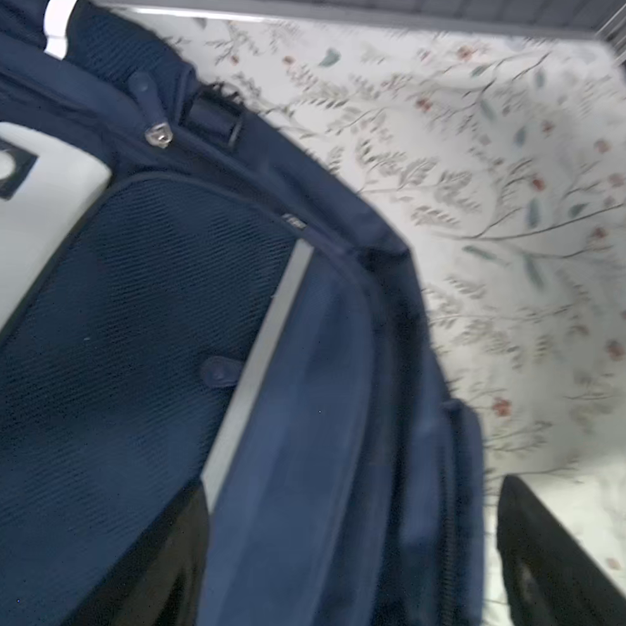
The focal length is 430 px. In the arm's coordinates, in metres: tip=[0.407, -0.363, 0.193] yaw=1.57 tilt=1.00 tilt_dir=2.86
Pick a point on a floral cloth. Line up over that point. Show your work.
Floral cloth: at (495, 140)
Where the gripper would land: (248, 499)
Offset right in the picture ≈ 0.210 m
Offset up in the picture ≈ 0.275 m
Picture right, in the arm's axes = (cos(yaw), sin(yaw)) = (cos(1.57), sin(1.57)) = (0.001, 1.000)
Picture up, in the arm's axes = (-sin(yaw), cos(yaw)) = (-1.000, 0.001)
Move = offset right × picture right + offset up × picture up = 0.210 × (0.001, 1.000) + 0.275 × (-1.000, 0.001) = (-0.275, 0.210) m
Goal = tip + move = (0.407, -0.363) + (-0.275, 0.210) = (0.132, -0.153) m
Distance to move = √((-0.275)² + 0.210²) = 0.346 m
Lined up already (within 0.02 m)? 0.346 ≥ 0.02, so no
